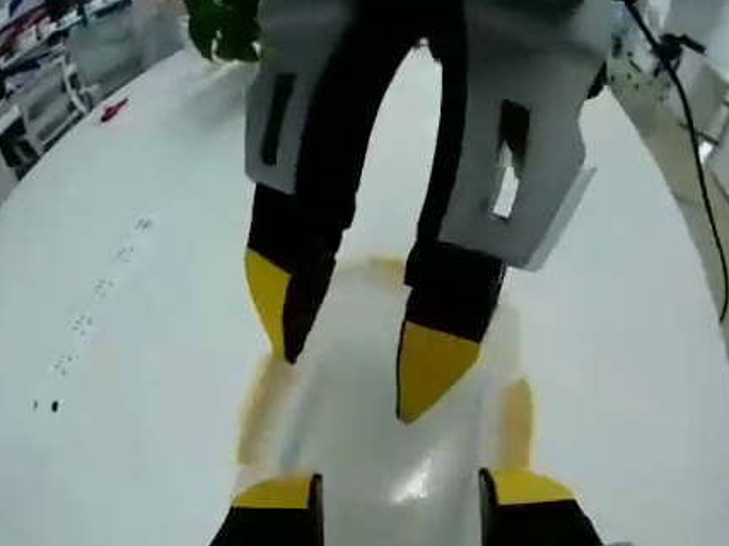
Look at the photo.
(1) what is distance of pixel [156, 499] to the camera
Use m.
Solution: about 0.179 m
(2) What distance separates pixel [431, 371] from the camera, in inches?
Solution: about 3.8 in
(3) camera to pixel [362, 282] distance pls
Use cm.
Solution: about 27.8 cm
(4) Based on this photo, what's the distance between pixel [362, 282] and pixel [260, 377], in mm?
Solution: about 105 mm
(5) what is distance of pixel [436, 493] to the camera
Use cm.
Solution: about 18.0 cm
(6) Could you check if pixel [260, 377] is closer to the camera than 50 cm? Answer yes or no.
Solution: yes
